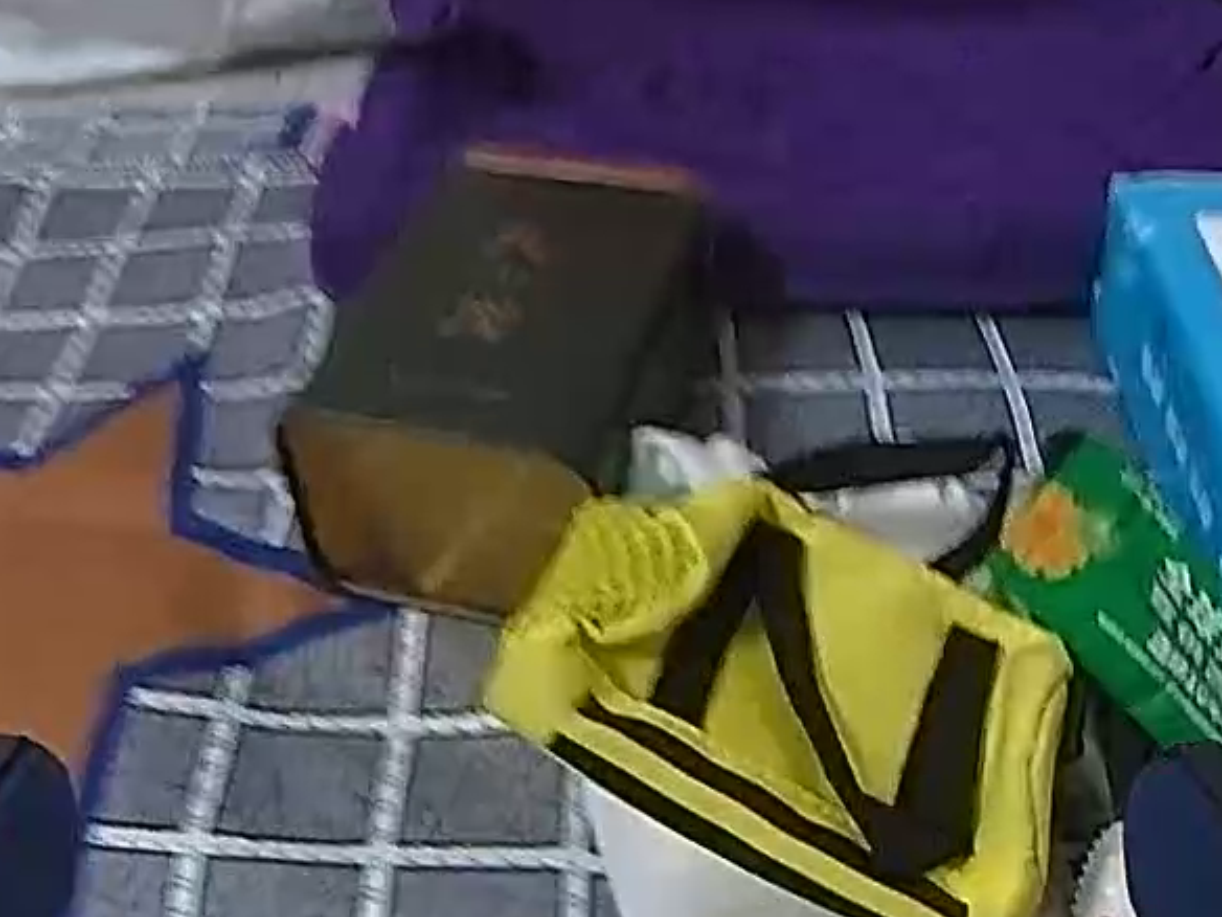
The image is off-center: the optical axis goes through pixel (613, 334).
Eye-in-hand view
(1) Measured from the camera, what are the coordinates of the green snack pack along x right, y up, z backward? Please use m.
Solution: (0.131, -0.060, -0.256)
